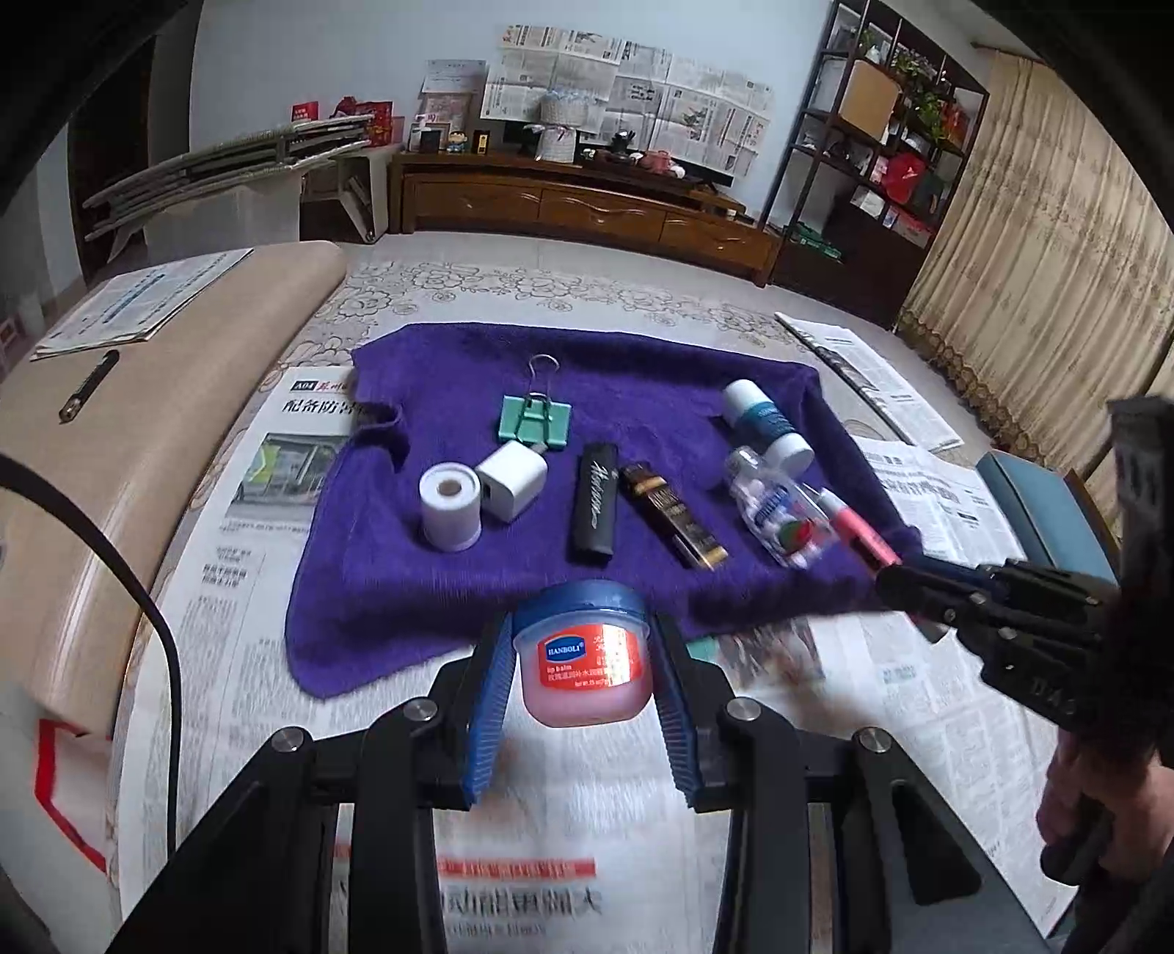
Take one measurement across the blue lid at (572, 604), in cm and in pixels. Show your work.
Physical size: about 3.3 cm
Edges: (515, 610), (642, 598)
Apparent size = sqrt((642 - 515)^2 + (610 - 598)^2) = 128 px
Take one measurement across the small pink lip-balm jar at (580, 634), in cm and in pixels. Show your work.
Physical size: about 3.6 cm
Edges: (574, 582), (592, 724)
Apparent size = sqrt((592 - 574)^2 + (724 - 582)^2) = 143 px
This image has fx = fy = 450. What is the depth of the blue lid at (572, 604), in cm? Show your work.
Distance = focal length * physical size / apparent size = 450 * 3.3 / 128 = 11.6 cm
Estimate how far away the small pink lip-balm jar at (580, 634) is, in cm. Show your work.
Distance = focal length * physical size / apparent size = 450 * 3.6 / 143 = 11.3 cm
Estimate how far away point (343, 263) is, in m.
0.389
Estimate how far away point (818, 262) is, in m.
1.905
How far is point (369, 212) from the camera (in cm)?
145.7
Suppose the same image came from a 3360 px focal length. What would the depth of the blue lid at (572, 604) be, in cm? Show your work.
Distance = focal length * physical size / apparent size = 3360 * 3.3 / 128 = 86.6 cm
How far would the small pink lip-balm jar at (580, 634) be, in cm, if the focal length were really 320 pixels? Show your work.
Distance = focal length * physical size / apparent size = 320 * 3.6 / 143 = 8.1 cm
